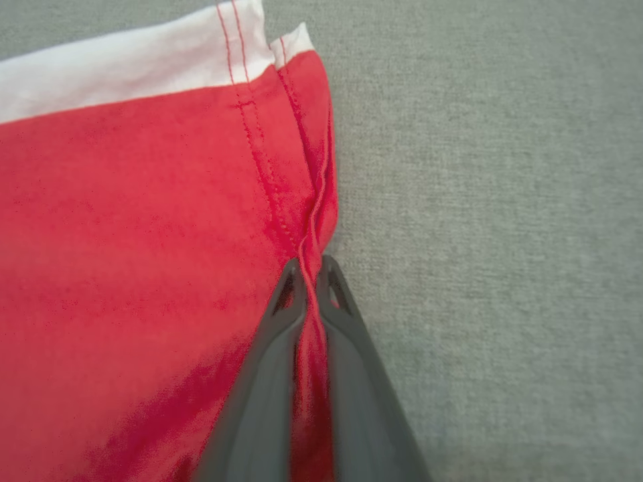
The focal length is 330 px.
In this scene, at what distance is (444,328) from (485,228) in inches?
1.44

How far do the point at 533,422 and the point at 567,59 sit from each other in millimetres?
145

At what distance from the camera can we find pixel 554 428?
93mm

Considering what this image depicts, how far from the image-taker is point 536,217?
0.114 metres

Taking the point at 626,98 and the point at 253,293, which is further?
the point at 626,98

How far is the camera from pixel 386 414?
59 millimetres

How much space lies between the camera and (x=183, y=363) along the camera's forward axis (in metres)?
0.092

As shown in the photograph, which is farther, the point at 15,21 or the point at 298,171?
the point at 15,21

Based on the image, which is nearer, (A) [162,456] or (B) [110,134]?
(A) [162,456]

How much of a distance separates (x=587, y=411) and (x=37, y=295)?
168 mm

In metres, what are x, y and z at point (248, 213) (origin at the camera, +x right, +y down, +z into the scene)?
(-0.024, -0.009, 0.109)

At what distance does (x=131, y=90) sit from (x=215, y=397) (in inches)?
4.62

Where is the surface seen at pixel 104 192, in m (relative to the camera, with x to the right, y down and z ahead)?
(-0.077, -0.017, 0.112)

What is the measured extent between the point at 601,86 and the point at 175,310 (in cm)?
18.5

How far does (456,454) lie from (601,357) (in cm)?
5.3

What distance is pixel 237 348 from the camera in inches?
3.66

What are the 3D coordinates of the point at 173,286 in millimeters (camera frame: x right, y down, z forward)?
(-45, 14, 99)

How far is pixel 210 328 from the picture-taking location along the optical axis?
95 millimetres

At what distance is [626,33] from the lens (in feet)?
0.506

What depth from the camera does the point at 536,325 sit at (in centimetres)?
10.2

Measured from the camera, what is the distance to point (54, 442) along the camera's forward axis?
0.283 feet

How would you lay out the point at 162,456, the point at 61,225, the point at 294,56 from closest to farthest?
the point at 162,456
the point at 61,225
the point at 294,56

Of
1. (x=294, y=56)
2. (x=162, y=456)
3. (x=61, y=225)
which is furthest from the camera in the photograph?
(x=294, y=56)
